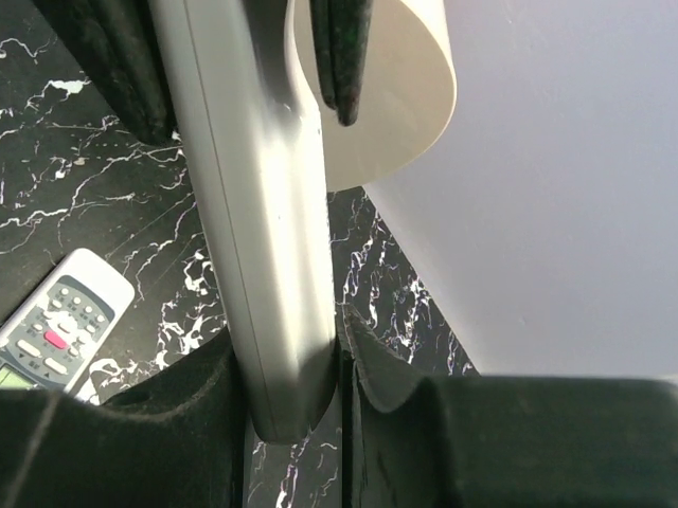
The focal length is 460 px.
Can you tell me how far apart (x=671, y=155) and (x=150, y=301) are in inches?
25.38

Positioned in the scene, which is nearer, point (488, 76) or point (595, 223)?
point (488, 76)

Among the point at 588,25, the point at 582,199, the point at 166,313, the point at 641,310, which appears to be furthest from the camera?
the point at 641,310

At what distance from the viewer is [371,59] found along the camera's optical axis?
14.60 inches

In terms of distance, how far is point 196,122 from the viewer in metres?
0.07

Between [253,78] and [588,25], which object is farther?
[588,25]

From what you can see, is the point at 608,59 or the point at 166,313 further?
the point at 608,59

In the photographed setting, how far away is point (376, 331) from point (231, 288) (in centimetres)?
55.2

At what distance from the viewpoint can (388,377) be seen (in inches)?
3.28

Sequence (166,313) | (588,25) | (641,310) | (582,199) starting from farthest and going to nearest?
(641,310)
(582,199)
(588,25)
(166,313)

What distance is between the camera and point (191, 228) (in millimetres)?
422

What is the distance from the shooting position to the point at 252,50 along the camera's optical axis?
0.224ft

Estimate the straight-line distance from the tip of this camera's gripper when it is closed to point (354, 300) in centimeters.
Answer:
46.0

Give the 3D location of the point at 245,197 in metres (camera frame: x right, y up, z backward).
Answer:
(-0.016, 0.010, -0.078)

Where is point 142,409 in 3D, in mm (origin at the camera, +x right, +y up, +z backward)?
(-28, -22, -64)

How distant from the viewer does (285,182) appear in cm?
8.1

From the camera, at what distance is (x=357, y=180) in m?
0.50

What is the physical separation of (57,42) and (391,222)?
0.53m

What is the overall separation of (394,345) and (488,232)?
24.3 centimetres

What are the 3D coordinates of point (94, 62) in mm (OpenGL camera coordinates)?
(-34, 27, -63)

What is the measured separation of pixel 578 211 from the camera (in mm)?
675

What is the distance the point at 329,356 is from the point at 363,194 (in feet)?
2.07

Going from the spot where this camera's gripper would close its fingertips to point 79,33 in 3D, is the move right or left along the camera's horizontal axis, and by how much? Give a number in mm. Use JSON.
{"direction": "left", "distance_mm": 21}

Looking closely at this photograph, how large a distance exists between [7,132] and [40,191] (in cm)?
4.6

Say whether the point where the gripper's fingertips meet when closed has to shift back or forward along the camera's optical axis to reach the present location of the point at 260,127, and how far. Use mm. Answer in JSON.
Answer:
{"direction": "back", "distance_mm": 76}

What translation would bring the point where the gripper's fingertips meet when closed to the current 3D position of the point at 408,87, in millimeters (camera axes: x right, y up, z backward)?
(72, 161, -244)

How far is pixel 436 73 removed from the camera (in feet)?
1.25
